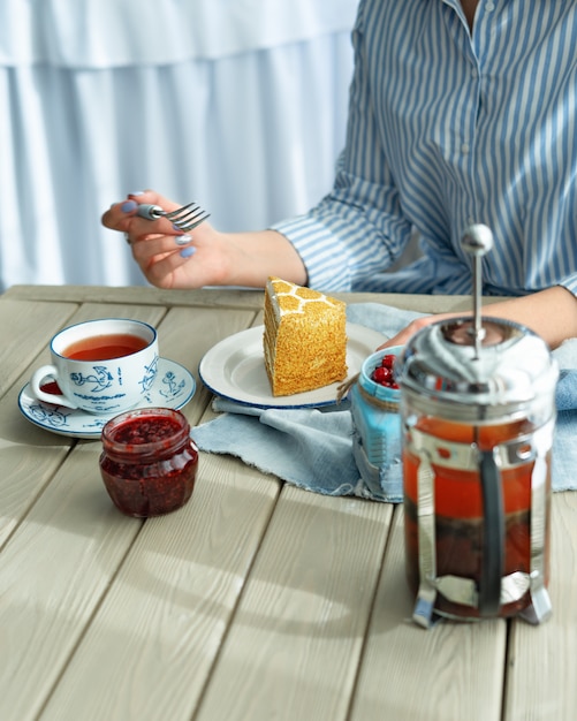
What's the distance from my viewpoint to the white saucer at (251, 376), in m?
I'd estimate 1.370 m.

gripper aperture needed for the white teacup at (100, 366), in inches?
That'd be about 3.3 in.

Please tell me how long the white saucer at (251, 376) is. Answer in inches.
Around 6.9 in, longest side.

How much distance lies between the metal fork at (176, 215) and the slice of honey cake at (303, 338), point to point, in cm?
Roughly 25.3 cm.

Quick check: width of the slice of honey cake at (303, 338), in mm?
I'd say 75 mm.

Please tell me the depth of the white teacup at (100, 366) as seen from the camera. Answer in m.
Its depth is about 1.271 m.

